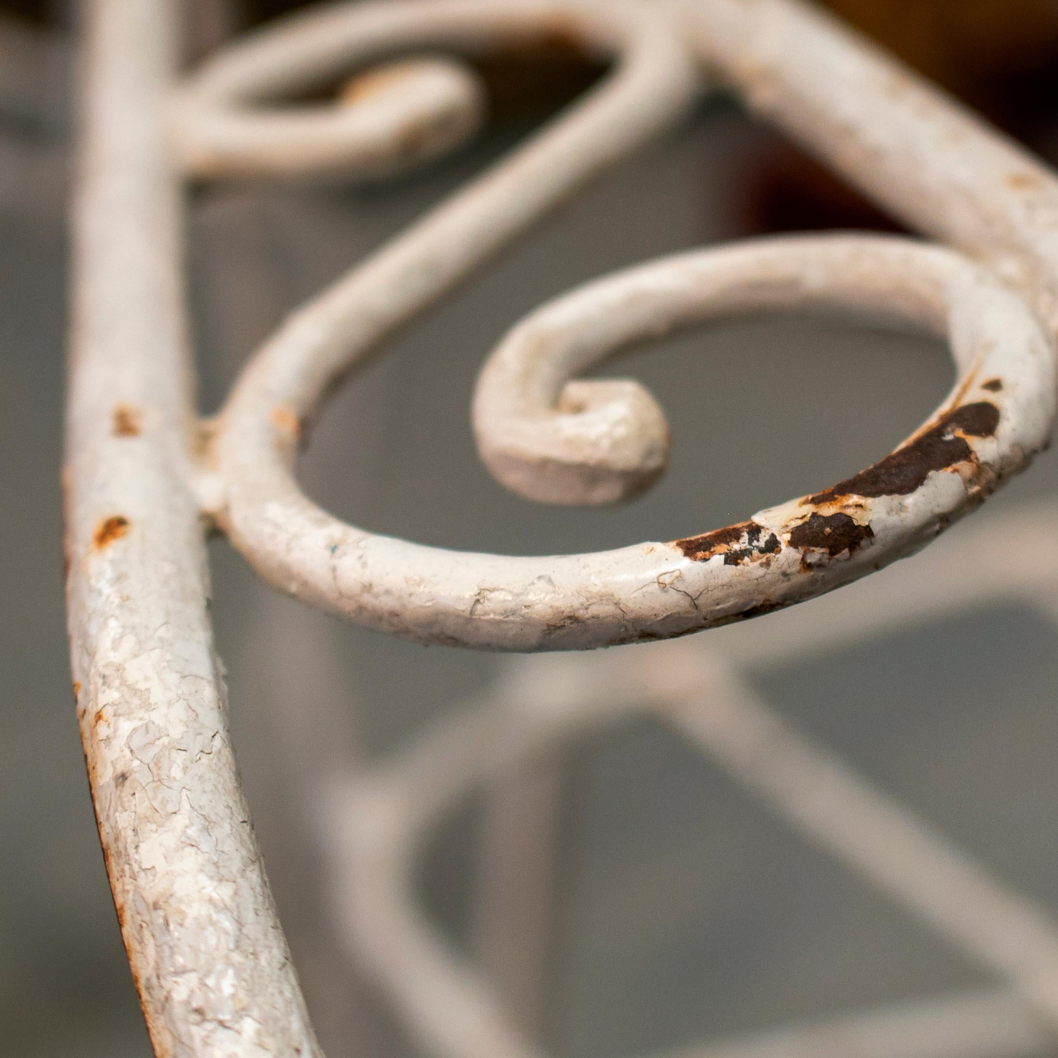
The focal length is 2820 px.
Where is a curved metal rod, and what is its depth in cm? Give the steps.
Pixel: (579, 333)
Endpoints: (181, 105), (996, 483)
Apparent span = √((996 − 181)² + (483 − 105)²) = 898 px
True span ≈ 10.5 cm
Depth = focal length × true span ÷ apparent span = 2820 × 10.5 ÷ 898 = 33.0 cm
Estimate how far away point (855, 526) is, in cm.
29.9
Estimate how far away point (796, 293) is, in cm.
34.4
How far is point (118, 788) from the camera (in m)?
0.30
